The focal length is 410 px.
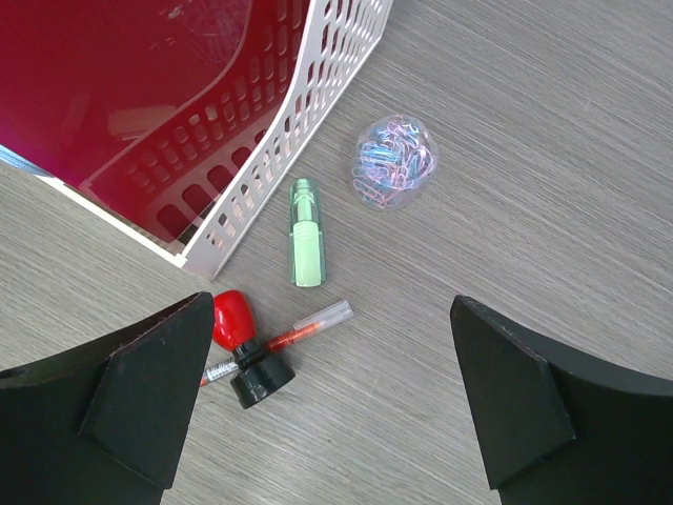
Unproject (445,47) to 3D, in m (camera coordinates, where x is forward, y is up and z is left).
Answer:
(0.364, 0.182, -0.095)

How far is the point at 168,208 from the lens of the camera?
29.3 cm

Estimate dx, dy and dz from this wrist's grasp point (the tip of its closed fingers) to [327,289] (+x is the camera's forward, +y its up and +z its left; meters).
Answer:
(0.168, -0.011, 0.005)

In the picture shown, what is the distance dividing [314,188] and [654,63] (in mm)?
348

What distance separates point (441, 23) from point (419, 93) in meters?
0.074

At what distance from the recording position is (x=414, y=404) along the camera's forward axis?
0.310 metres

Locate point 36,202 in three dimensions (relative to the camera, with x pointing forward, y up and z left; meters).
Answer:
(0.305, 0.037, 0.226)

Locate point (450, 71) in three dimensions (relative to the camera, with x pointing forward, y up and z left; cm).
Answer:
(36.1, 15.9, -9.9)

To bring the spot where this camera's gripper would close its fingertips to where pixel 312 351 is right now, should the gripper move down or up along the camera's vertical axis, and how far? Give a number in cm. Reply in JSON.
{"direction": "down", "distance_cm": 5.7}

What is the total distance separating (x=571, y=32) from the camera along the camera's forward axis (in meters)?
0.381

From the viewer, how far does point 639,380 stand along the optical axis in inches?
2.85

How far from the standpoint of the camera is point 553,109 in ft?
1.199

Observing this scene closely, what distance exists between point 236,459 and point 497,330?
252 millimetres

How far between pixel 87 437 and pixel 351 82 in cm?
33.1

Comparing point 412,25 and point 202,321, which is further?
point 412,25

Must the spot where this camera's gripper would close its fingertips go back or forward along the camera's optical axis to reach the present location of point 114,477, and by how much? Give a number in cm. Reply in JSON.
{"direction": "back", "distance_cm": 6.5}

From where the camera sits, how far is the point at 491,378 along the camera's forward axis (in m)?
0.109

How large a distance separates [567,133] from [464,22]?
13.6 centimetres

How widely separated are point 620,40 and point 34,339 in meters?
0.559

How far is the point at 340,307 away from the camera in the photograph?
0.306m

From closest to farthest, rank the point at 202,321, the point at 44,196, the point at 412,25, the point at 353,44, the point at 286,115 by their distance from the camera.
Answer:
1. the point at 202,321
2. the point at 286,115
3. the point at 353,44
4. the point at 44,196
5. the point at 412,25

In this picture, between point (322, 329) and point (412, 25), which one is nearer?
point (322, 329)

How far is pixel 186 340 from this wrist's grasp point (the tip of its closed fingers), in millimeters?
51

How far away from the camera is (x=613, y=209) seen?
35.5 cm

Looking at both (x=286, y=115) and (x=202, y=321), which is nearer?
(x=202, y=321)

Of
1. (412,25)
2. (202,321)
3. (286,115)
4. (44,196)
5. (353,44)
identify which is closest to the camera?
(202,321)

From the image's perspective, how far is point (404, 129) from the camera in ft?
0.945
